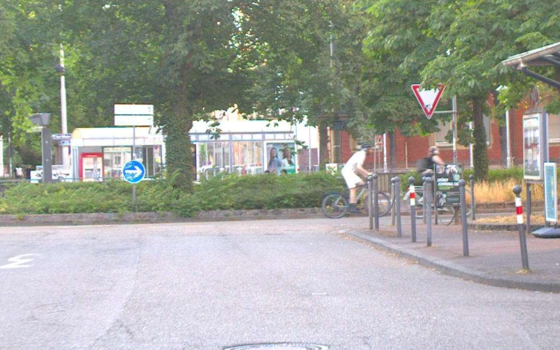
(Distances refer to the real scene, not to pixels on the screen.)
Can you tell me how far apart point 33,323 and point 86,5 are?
38.2m

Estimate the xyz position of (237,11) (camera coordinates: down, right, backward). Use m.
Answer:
(-4.15, -1.09, -45.48)

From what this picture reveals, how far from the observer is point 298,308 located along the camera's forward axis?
1744cm

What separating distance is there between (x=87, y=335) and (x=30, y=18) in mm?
31280

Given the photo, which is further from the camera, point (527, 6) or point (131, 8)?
point (131, 8)

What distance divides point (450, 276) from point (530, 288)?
2991 millimetres

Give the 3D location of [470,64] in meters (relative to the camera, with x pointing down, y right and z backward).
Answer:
(-1.89, 3.26, -30.51)

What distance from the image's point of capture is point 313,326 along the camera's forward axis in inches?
605

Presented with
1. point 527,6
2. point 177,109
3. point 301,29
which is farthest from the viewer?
point 177,109

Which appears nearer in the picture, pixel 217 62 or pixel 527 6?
pixel 527 6

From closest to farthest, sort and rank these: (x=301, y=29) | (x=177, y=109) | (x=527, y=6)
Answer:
1. (x=527, y=6)
2. (x=301, y=29)
3. (x=177, y=109)

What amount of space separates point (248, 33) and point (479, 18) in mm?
16212

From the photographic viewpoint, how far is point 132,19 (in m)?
50.5

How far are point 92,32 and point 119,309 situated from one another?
31.6 meters

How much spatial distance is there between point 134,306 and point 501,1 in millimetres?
17061

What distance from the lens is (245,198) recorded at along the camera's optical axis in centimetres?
4651

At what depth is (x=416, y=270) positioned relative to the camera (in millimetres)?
23662

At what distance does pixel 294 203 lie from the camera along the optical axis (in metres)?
46.6

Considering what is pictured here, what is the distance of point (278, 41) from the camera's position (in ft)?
150

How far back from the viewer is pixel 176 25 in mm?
47827

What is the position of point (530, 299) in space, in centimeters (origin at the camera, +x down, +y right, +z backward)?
(129, 259, -1849)

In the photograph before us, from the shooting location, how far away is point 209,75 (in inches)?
1925
